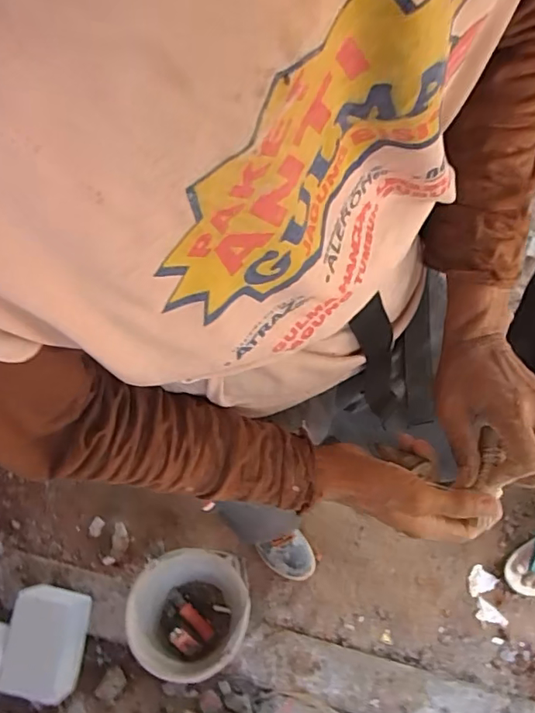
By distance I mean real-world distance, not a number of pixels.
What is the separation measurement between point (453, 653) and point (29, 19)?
131.1 cm

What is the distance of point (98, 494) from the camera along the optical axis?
4.325ft

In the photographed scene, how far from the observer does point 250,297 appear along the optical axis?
30.5cm

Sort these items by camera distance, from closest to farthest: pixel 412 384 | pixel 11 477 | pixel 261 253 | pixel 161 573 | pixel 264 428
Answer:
pixel 261 253 < pixel 264 428 < pixel 412 384 < pixel 161 573 < pixel 11 477

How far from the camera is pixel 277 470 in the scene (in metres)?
0.398

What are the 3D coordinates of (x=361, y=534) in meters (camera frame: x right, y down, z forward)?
(0.229, 0.440, 1.250)

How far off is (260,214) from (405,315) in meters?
0.257

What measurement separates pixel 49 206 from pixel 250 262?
105mm

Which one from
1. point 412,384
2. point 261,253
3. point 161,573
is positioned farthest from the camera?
point 161,573

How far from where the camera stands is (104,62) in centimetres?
17.2

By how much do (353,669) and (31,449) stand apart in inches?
39.75

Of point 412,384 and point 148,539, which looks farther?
point 148,539

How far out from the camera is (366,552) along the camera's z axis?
4.033 feet

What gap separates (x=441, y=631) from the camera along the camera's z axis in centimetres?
114.4

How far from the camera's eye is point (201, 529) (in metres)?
1.267

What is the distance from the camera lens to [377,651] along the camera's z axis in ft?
3.637

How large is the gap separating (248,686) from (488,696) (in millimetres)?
505

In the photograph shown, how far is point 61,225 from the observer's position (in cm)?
20.4

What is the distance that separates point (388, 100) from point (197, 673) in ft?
3.319

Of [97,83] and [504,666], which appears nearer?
[97,83]

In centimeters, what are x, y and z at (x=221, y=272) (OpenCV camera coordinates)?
(-2.4, -4.1, 27.2)

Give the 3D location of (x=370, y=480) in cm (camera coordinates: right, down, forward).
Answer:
(7.9, 9.7, 39.8)
